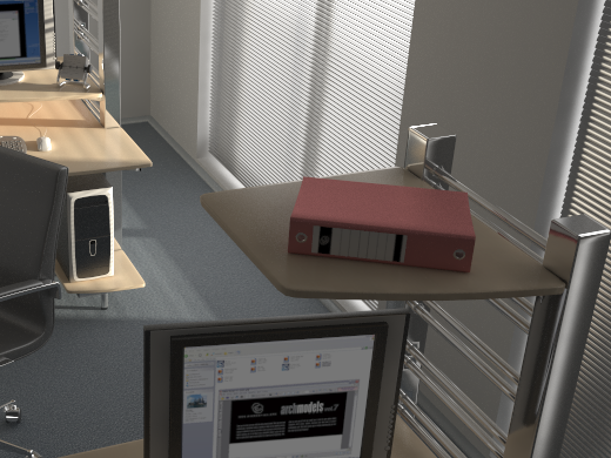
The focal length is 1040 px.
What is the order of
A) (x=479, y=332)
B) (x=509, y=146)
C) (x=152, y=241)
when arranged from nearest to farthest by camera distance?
(x=509, y=146) → (x=479, y=332) → (x=152, y=241)

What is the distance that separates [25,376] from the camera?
156 inches

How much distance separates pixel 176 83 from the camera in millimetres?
6021

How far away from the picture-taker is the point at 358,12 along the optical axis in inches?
166

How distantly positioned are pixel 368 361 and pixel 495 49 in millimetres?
1594

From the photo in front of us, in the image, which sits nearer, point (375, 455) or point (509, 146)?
point (375, 455)

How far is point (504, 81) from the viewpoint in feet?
10.9

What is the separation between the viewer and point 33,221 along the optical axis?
3.25m

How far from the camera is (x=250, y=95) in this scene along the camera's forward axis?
5251mm

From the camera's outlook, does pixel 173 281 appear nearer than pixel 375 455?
No

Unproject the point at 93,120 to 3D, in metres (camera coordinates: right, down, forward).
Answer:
(-0.92, -0.47, 4.46)

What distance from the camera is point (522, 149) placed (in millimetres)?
3307

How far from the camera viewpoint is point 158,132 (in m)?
6.36

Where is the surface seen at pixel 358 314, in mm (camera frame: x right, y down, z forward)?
(102, 165, 2038)

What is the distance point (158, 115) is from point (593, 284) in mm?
4805

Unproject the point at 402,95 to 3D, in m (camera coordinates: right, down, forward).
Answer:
(0.36, -0.50, 4.01)

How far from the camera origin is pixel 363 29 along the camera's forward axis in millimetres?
4167

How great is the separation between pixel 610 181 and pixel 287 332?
146 centimetres

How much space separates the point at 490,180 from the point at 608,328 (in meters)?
0.61

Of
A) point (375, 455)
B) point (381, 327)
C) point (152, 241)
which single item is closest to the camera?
point (381, 327)

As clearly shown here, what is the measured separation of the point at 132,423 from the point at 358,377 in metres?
1.89

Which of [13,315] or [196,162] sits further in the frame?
[196,162]

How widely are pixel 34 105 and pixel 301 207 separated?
2.97 meters
